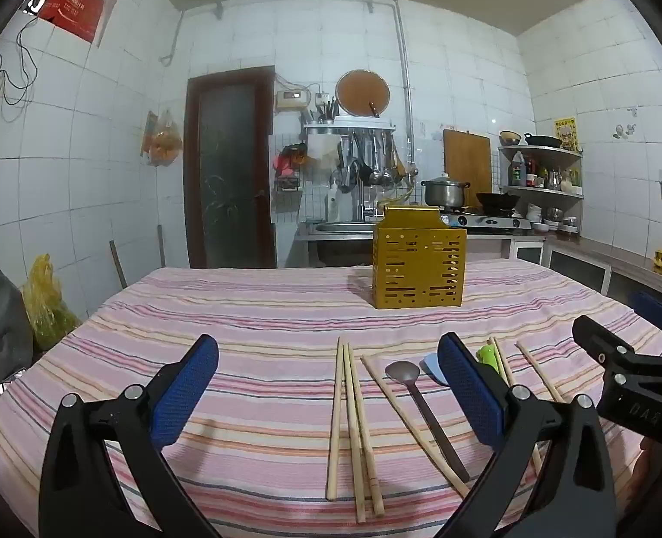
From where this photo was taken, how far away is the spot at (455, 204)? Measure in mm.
1354
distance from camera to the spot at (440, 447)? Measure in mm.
158
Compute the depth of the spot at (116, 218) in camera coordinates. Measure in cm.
114.9
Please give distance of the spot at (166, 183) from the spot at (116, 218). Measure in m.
0.543
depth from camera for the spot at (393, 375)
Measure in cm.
25.7
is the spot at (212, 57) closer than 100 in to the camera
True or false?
true
